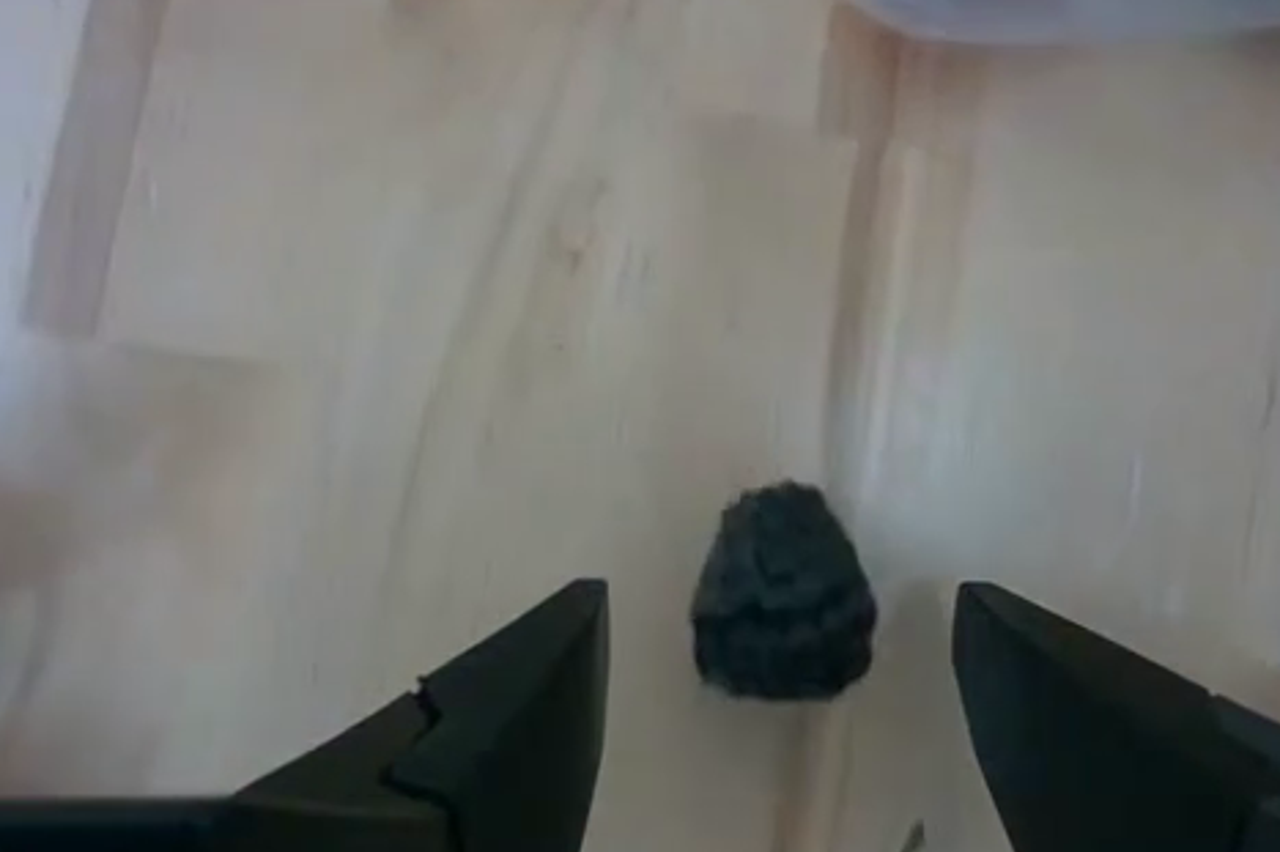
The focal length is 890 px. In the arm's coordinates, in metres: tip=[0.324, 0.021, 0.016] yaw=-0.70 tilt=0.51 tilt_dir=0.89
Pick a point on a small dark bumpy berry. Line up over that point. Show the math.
Small dark bumpy berry: pixel (785, 593)
Going straight down, the gripper lands at: (785, 620)
Offset right in the picture ≈ 0.000 m
Offset up in the picture ≈ 0.003 m
Picture right, in the arm's axes = (cos(yaw), sin(yaw)) = (cos(-0.70), sin(-0.70)) = (0.765, -0.644)
Picture up, in the arm's axes = (-sin(yaw), cos(yaw)) = (0.644, 0.765)
Move = offset right × picture right + offset up × picture up = 0.000 × (0.765, -0.644) + 0.003 × (0.644, 0.765) = (0.002, 0.002) m
Target = tip + move = (0.324, 0.021) + (0.002, 0.002) = (0.326, 0.023) m
Length of the move = √(0.002² + 0.002²) = 0.003 m
Already lined up (within 0.02 m)? 0.003 < 0.02, so yes
